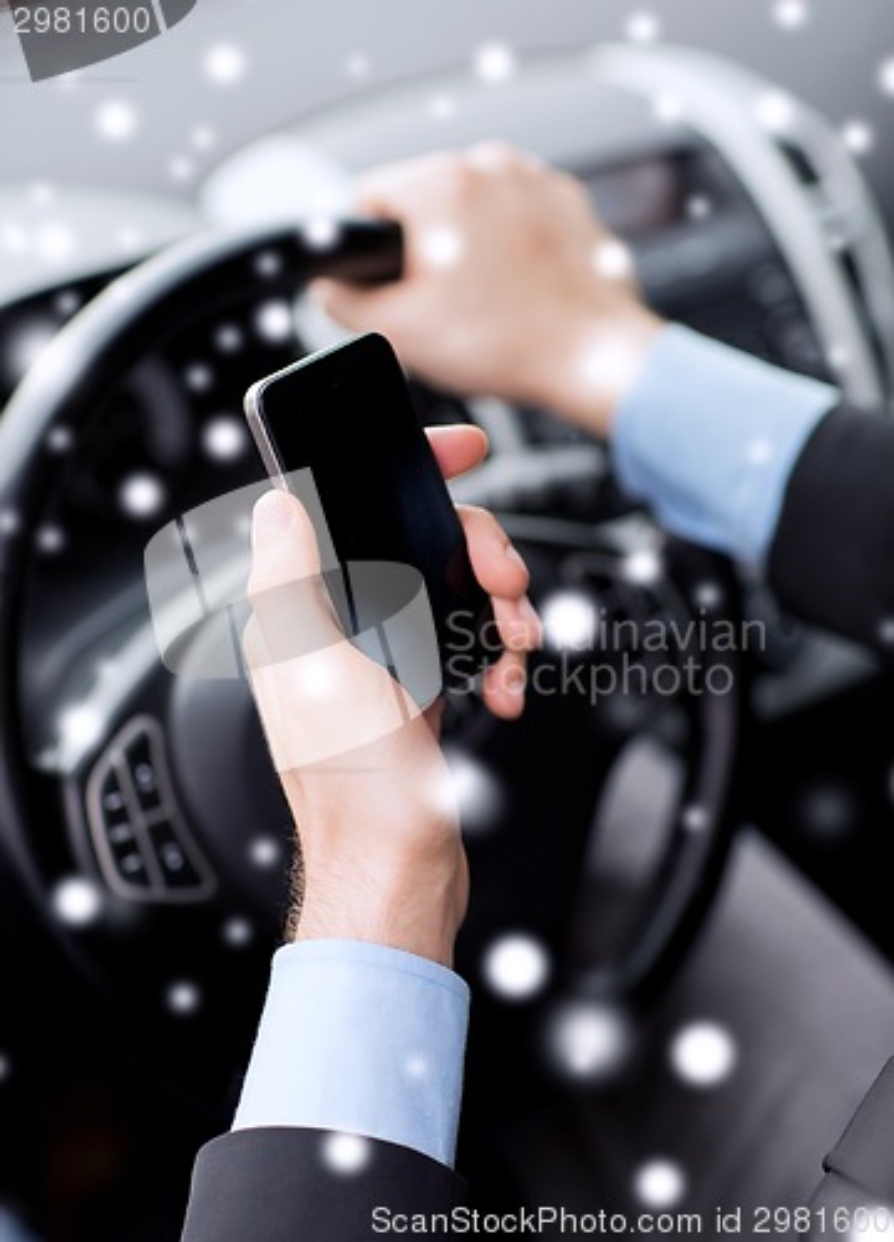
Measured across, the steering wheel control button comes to 35 millimetres.
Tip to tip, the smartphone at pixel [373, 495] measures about 113 millimetres.
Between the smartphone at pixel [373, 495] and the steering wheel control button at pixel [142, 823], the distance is 227 millimetres.
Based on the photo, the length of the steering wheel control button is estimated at 66 millimetres.
